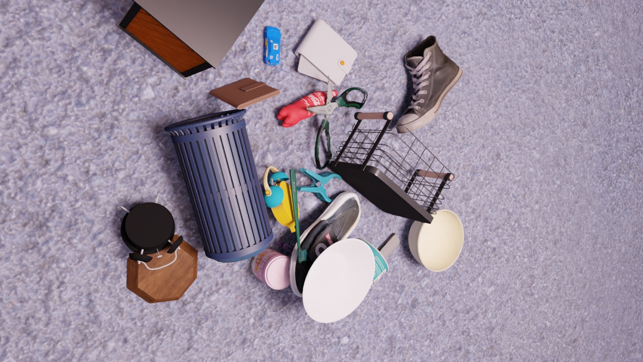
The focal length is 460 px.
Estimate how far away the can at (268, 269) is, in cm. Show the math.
Opposite edges: (271, 249), (271, 288)
Real size across the view ≈ 7.8 cm
Size in the image = 288 − 249 = 39 px
Distance = focal length × real size ÷ size in the image = 460 × 7.8 ÷ 39 = 92.0 cm
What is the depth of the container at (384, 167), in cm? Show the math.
Opposite edges: (348, 131), (440, 204)
Real size across the view ≈ 24.9 cm
Size in the image = √((440 − 348)² + (204 − 131)²) = 117 px
Distance = focal length × real size ÷ size in the image = 460 × 24.9 ÷ 117 = 97.9 cm
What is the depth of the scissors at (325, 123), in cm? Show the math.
Opposite edges: (363, 89), (317, 167)
Real size across the view ≈ 19.3 cm
Size in the image = √((363 − 317)² + (167 − 89)²) = 91 px
Distance = focal length × real size ÷ size in the image = 460 × 19.3 ÷ 91 = 97.6 cm
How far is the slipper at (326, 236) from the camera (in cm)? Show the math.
Opposite edges: (357, 196), (290, 283)
Real size across the view ≈ 22.5 cm
Size in the image = √((357 − 290)² + (283 − 196)²) = 110 px
Distance = focal length × real size ÷ size in the image = 460 × 22.5 ÷ 110 = 94.1 cm
